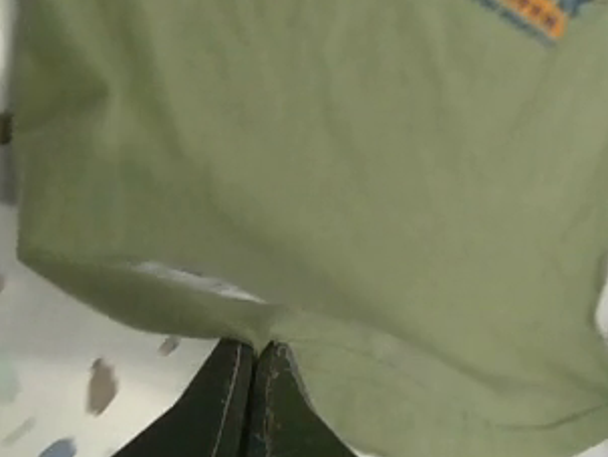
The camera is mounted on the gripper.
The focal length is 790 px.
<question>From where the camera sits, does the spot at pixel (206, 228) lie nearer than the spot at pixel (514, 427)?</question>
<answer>yes</answer>
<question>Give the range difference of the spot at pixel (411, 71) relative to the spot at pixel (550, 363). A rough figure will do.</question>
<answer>roughly -19 centimeters</answer>
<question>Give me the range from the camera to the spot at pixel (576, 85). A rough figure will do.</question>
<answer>roughly 45 centimeters</answer>
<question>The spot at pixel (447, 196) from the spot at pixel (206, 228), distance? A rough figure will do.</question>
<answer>roughly 16 centimeters</answer>
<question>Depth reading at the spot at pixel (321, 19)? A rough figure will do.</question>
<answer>roughly 28 centimeters</answer>
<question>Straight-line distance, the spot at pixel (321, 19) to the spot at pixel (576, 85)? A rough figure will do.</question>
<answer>roughly 23 centimeters</answer>
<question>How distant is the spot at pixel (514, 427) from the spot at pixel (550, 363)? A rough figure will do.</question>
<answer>roughly 5 centimeters</answer>
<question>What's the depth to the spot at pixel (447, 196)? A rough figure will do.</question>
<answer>roughly 38 centimeters</answer>
